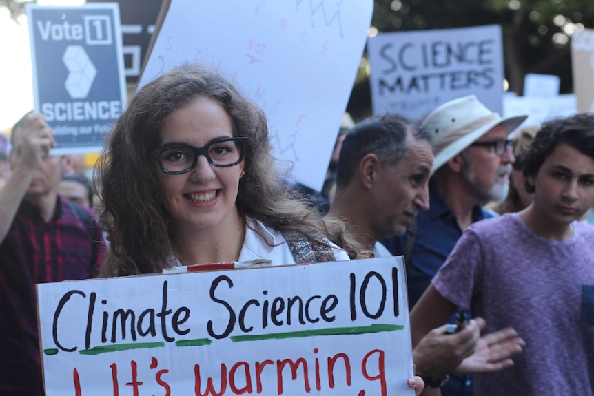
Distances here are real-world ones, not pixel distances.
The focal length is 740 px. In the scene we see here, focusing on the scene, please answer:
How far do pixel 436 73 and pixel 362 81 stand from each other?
642 inches

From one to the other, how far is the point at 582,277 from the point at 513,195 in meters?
1.80

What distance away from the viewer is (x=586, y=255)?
2682 mm

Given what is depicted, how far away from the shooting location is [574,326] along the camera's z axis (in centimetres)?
257

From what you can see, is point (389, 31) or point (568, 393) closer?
point (568, 393)

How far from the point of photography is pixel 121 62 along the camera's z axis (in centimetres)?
331

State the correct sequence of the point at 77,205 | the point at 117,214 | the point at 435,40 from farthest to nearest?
the point at 435,40, the point at 77,205, the point at 117,214

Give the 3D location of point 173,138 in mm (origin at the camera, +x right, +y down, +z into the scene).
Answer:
(-293, -143, 1773)

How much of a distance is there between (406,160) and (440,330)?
75 cm

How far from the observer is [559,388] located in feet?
8.29

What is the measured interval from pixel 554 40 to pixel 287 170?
18.7 meters

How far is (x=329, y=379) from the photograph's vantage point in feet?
5.38

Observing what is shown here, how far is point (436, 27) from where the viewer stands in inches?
749

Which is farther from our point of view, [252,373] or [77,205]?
[77,205]

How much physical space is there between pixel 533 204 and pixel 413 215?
1.62 ft

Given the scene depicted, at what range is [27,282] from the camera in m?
3.29

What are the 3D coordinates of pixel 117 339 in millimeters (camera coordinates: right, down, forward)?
(-388, 307, 1609)

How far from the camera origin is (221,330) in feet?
5.36

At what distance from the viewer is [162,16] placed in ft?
8.86

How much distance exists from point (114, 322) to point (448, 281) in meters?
1.46

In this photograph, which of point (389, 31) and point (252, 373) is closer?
point (252, 373)

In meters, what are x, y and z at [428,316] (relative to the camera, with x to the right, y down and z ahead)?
(0.49, 0.45, 2.80)

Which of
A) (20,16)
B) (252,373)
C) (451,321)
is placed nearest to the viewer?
(252,373)
